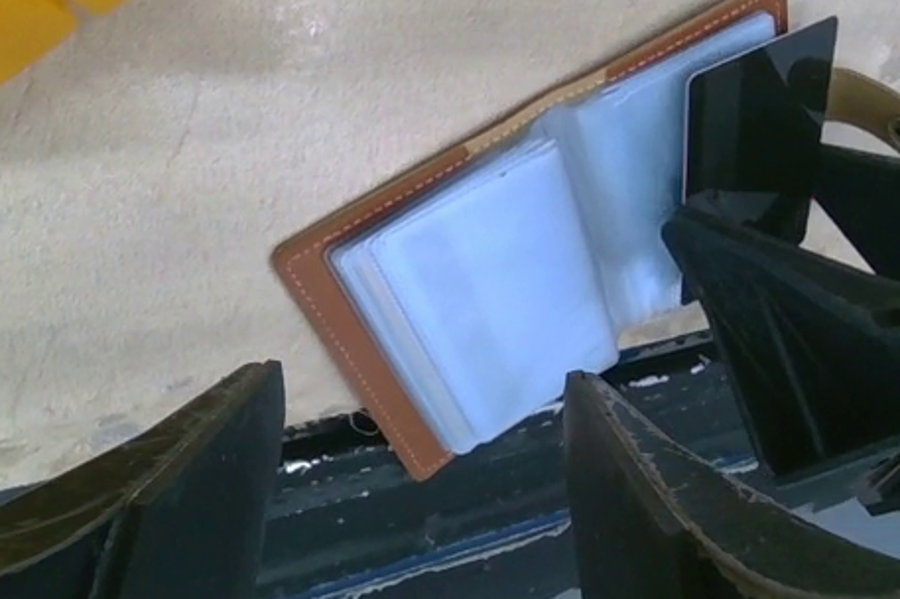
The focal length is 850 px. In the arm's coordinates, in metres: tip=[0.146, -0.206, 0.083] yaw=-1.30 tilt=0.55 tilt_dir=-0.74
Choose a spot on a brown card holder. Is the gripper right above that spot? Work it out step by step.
Brown card holder: at (304, 270)
Where the gripper would land: (284, 193)
Offset right in the image ~ 0.002 m
Offset up in the image ~ -0.022 m
Image right, in the arm's axes = (cos(yaw), sin(yaw)) = (cos(-1.30), sin(-1.30)) = (0.267, -0.964)
Image up, in the arm's axes = (-sin(yaw), cos(yaw)) = (0.964, 0.267)
Move = offset right * image right + offset up * image up = 0.002 * (0.267, -0.964) + (-0.022) * (0.964, 0.267) = (-0.021, -0.008) m
Goal = tip + move = (0.146, -0.206) + (-0.021, -0.008) = (0.125, -0.214) m
Distance to move = sqrt((-0.021)**2 + (-0.008)**2) = 0.022 m
Lined up (within 0.02 m)? 0.022 >= 0.02, so no
